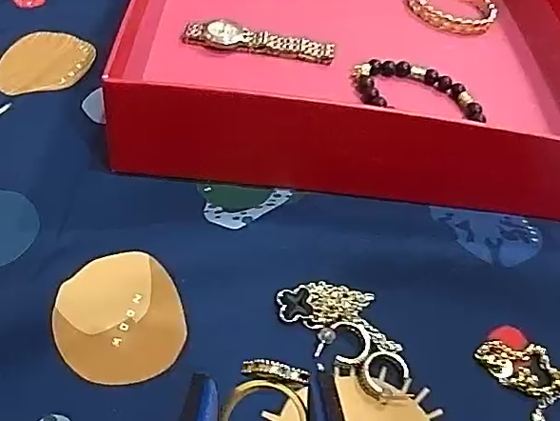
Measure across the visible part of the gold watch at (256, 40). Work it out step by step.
Real size ≈ 8.0 cm
Opposite edges: (183, 31), (335, 50)
Size in the image = √((335 − 183)² + (50 − 31)²) = 153 px
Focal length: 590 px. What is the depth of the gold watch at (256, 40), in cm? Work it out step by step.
Distance = focal length × real size / size in the image = 590 × 8.0 / 153 = 30.8 cm
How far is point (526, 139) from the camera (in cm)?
20.8
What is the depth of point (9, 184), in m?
0.226
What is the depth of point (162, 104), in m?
0.203
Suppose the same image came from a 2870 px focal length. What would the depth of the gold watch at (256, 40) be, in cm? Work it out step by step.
Distance = focal length × real size / size in the image = 2870 × 8.0 / 153 = 150.1 cm
